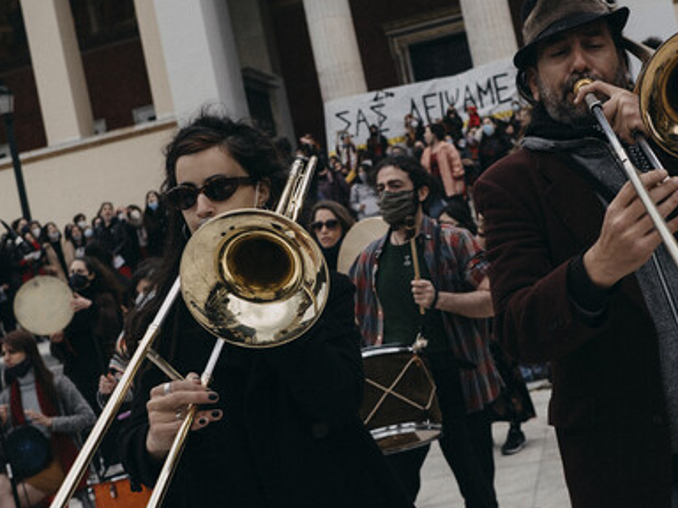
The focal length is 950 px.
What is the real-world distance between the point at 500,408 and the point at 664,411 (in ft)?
9.36

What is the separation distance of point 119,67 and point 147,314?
1156 inches

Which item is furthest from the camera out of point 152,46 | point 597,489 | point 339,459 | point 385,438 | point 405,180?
point 152,46

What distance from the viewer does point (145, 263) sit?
19.5ft

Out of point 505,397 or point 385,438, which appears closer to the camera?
point 385,438

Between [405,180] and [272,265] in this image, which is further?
[405,180]

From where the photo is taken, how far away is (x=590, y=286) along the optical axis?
1.79 metres

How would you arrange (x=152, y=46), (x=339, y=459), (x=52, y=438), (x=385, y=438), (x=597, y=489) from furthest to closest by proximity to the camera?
(x=152, y=46) → (x=52, y=438) → (x=385, y=438) → (x=339, y=459) → (x=597, y=489)

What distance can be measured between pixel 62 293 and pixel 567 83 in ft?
21.4

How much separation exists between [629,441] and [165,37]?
74.9 feet

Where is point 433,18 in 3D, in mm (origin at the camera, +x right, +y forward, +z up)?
(2924, 29076, 7308)

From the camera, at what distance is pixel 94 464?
7702 mm

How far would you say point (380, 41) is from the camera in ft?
97.8

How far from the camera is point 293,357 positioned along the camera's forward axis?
2.30m

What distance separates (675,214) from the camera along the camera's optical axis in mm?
1906

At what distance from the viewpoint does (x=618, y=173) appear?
2.10m

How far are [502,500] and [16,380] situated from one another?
3.43 metres

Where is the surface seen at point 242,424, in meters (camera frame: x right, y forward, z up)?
(-0.24, 2.38, -0.42)

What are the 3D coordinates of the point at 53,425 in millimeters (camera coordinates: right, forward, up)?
(-1904, 6535, -1151)

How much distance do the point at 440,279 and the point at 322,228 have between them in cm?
161

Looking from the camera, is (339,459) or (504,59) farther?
(504,59)

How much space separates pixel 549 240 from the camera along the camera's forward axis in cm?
209

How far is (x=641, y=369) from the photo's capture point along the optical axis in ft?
6.36
